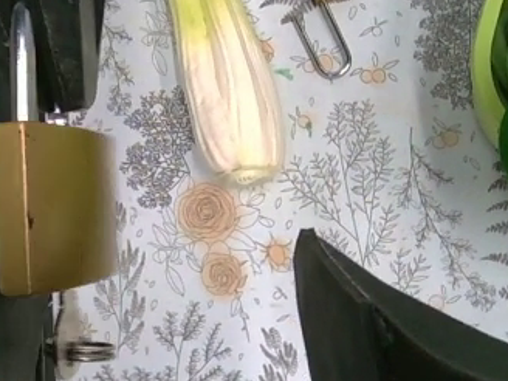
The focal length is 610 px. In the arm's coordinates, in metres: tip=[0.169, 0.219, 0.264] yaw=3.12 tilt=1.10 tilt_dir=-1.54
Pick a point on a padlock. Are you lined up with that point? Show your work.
Padlock: pixel (51, 208)
Going straight down, the gripper lands at: (221, 286)
Gap right in the image ≈ -0.016 m
Gap up in the image ≈ 0.004 m
Image right, in the arm's axes = (cos(yaw), sin(yaw)) = (cos(3.12), sin(3.12)) = (-1.000, 0.022)
Image up, in the arm's axes = (-sin(yaw), cos(yaw)) = (-0.022, -1.000)
Move = gap right × image right + gap up × image up = -0.016 × (-1.000, 0.022) + 0.004 × (-0.022, -1.000) = (0.016, -0.004) m
New position = tip + move = (0.169, 0.219) + (0.016, -0.004) = (0.185, 0.215) m
Length of the move = √(0.016² + (-0.004)²) = 0.016 m
Lined up (within 0.02 m)? 0.016 < 0.02, so yes
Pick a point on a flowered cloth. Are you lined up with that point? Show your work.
Flowered cloth: pixel (387, 188)
Going straight down, the gripper lands at: (221, 286)
Gap right in the image ≈ 0.108 m
Gap up in the image ≈ 0.061 m
Image right, in the arm's axes = (cos(yaw), sin(yaw)) = (cos(3.12), sin(3.12)) = (-1.000, 0.022)
Image up, in the arm's axes = (-sin(yaw), cos(yaw)) = (-0.022, -1.000)
Move = gap right × image right + gap up × image up = 0.108 × (-1.000, 0.022) + 0.061 × (-0.022, -1.000) = (-0.109, -0.059) m
New position = tip + move = (0.169, 0.219) + (-0.109, -0.059) = (0.060, 0.160) m
Length of the move = √((-0.109)² + (-0.059)²) = 0.124 m
Lined up (within 0.02 m)? 0.124 ≥ 0.02, so no
